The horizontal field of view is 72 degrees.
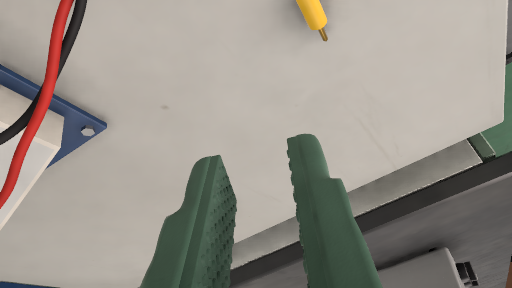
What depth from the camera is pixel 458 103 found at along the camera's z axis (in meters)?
0.377

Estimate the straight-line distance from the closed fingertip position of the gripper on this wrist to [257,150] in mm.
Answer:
218

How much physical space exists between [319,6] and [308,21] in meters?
0.012

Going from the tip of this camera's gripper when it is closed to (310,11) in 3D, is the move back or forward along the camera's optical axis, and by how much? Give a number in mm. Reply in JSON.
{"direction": "forward", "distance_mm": 83}

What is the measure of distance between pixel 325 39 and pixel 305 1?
41 mm

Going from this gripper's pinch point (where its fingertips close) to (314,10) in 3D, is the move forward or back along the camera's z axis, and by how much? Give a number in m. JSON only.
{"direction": "forward", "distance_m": 0.083}

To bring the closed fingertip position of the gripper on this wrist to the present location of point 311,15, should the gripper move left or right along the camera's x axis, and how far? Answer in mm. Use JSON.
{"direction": "right", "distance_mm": 34}

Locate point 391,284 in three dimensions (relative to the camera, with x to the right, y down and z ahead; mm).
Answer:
(243, 252, 637)

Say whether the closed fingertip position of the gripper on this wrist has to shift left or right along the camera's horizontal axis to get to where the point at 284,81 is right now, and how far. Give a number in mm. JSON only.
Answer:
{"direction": "right", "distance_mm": 22}

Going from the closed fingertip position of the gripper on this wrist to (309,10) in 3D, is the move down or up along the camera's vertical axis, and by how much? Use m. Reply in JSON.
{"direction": "up", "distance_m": 0.089}

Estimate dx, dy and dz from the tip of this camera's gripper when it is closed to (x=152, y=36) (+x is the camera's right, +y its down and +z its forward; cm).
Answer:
(-7.0, -7.4, 8.7)

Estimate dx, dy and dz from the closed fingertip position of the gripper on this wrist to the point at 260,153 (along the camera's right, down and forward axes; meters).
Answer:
(0.003, 0.006, 0.224)

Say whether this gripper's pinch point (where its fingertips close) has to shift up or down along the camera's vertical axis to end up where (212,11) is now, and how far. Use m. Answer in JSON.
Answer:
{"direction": "up", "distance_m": 0.089}

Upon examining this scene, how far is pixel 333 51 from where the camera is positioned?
0.278 meters

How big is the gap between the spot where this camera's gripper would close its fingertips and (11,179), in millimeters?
105

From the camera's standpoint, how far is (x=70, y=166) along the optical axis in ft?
1.050

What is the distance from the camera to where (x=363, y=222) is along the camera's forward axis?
509 mm

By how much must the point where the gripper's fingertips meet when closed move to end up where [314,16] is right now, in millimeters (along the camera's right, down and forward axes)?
(36, -87, 86)

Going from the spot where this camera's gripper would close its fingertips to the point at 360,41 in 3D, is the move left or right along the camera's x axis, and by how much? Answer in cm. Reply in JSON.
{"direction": "right", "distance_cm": 7.9}
